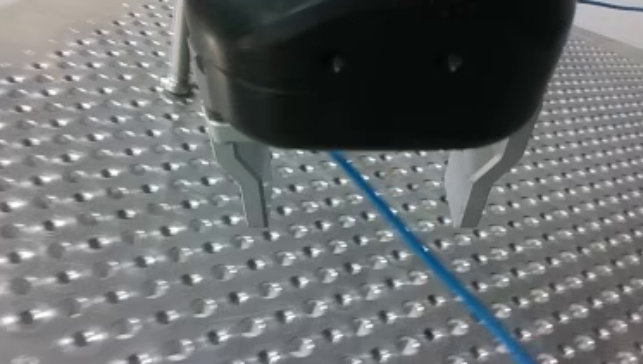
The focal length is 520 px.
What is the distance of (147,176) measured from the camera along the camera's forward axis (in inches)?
9.84

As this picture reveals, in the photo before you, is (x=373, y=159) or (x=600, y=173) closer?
(x=373, y=159)

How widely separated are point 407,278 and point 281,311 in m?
0.065

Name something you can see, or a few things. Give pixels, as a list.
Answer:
- blue cable (433,268)

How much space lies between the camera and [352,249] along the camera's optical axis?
0.247 m

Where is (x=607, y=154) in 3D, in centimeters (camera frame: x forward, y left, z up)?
(40.1, -21.8, 2.1)

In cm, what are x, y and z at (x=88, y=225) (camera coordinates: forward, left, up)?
(21.8, 9.6, -1.8)

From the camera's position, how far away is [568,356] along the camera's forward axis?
0.755 ft

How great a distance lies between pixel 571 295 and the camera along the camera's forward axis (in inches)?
10.30

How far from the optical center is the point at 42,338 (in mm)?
174

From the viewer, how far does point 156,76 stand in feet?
1.055

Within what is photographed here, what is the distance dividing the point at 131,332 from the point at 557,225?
0.791ft

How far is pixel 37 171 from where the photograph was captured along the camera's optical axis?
9.18 inches

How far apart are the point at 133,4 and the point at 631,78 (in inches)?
19.94

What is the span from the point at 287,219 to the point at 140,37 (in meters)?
0.187

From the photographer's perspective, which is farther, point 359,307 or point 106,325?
point 359,307

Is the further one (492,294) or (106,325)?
(492,294)

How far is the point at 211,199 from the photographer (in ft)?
0.820
